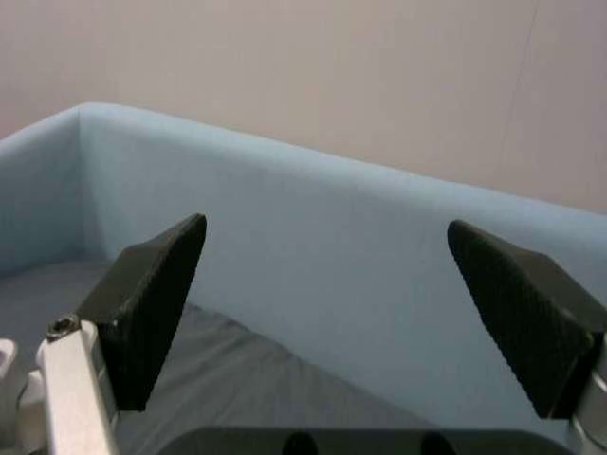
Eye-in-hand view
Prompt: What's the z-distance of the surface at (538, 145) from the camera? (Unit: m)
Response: 0.633

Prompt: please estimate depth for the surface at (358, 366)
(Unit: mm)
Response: 715

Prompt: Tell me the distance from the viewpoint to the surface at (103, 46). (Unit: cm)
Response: 100.4

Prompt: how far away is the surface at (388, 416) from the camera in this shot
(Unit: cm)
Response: 66.0

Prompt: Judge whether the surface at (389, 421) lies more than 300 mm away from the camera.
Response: yes

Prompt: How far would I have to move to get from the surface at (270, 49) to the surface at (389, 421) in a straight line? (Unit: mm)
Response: 729

